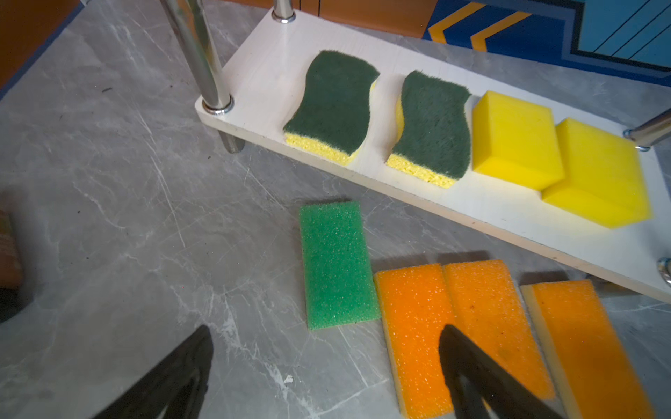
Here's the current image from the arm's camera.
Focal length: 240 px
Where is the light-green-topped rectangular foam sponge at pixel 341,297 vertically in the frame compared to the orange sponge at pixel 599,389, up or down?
up
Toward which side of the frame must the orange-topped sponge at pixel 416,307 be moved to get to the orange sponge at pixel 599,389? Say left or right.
right
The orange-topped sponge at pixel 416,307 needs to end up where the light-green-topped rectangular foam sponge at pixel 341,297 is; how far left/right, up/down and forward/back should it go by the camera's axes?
7.1 cm left, 1.0 cm up, 0.3 cm back
